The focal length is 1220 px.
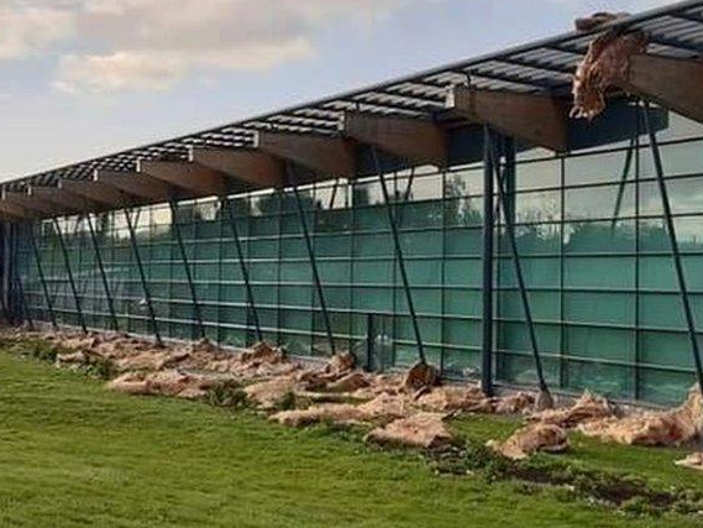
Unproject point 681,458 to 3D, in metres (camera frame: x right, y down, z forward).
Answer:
(5.76, 3.39, 21.05)

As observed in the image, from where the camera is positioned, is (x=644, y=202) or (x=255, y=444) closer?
(x=255, y=444)

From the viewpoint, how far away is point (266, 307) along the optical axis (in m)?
43.0

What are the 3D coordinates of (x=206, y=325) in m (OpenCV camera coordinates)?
(-5.53, 2.37, 47.29)

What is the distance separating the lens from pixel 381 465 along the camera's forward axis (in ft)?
61.3

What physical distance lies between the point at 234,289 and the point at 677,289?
75.0 ft

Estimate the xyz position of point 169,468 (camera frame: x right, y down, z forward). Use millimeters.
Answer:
(-2540, 2859, 17356)

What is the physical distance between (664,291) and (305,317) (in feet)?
55.2

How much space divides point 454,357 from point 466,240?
3.16 m

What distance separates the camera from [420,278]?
112 ft

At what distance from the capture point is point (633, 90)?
2286 cm

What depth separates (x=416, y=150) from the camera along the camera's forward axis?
32670 millimetres

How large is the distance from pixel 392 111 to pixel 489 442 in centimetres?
1298

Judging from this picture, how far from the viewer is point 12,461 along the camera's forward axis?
15851mm

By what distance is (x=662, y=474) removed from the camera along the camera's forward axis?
18865 mm

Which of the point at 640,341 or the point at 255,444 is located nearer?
the point at 255,444

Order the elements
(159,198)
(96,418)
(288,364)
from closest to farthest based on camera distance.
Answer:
(96,418)
(288,364)
(159,198)

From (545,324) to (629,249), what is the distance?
3.33 metres

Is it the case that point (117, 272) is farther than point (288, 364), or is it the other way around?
point (117, 272)

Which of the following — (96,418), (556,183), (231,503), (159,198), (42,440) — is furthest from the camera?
(159,198)

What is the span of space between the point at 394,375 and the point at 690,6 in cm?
1706

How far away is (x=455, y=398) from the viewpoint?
28.9m

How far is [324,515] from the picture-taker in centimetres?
1423
